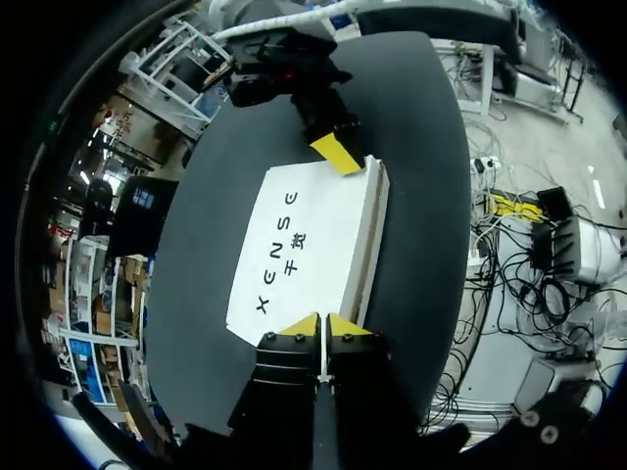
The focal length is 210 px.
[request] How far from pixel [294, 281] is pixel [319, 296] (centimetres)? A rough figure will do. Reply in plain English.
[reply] The 3D distance between pixel [319, 296] and pixel [294, 281] comes to 3 cm.
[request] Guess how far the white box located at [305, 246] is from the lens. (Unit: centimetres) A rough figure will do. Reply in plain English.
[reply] The distance from the camera to the white box located at [305, 246] is 18 cm.
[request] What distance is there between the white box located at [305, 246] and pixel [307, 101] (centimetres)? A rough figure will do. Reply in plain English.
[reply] The distance of the white box located at [305, 246] from pixel [307, 101] is about 12 cm.
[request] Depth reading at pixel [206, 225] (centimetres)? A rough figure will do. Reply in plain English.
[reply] Along the camera's viewing axis, pixel [206, 225] is 36 cm out.
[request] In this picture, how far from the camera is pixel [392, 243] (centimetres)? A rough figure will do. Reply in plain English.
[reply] The estimated depth of pixel [392, 243] from the camera is 19 cm.
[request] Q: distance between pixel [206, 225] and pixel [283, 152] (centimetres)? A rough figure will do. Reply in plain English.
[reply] The direct distance between pixel [206, 225] and pixel [283, 152] works out to 21 cm.
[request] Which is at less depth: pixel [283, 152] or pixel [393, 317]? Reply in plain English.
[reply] Between pixel [393, 317] and pixel [283, 152], the nearer to the camera turns out to be pixel [393, 317].
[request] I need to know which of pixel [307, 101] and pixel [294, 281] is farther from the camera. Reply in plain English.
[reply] Looking at pixel [307, 101] and pixel [294, 281], the one further back is pixel [294, 281].
